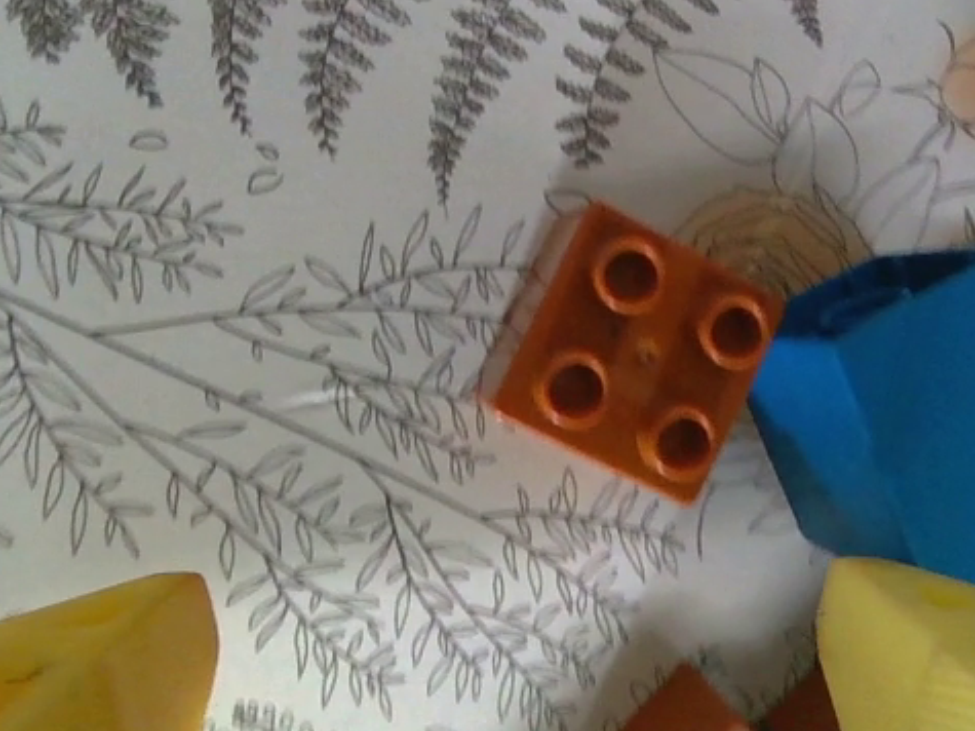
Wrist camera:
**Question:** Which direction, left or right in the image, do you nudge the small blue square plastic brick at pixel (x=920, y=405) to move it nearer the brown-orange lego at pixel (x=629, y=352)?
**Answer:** left

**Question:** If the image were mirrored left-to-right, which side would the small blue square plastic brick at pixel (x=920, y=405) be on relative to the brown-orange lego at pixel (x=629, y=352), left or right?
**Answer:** left

